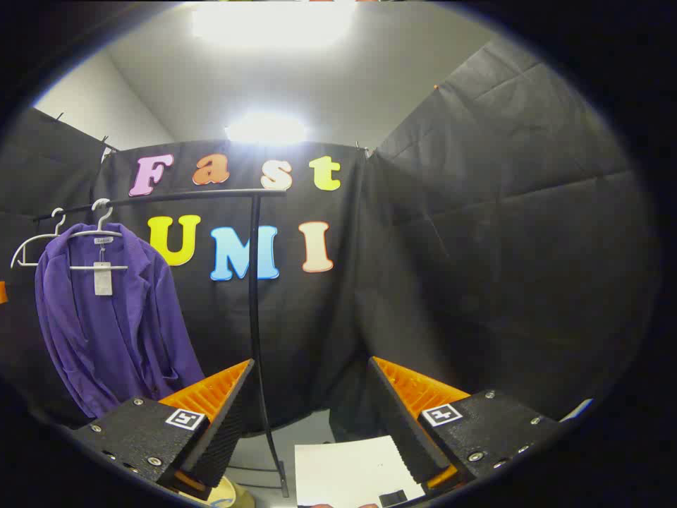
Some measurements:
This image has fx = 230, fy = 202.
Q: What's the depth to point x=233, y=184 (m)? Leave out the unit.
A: 1.18
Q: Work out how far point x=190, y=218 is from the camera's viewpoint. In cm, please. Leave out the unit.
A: 108
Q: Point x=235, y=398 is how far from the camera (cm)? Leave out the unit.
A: 9
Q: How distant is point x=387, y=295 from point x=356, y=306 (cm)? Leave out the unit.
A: 23
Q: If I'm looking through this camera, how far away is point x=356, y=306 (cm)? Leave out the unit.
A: 124
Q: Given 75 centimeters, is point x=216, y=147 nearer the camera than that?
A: no
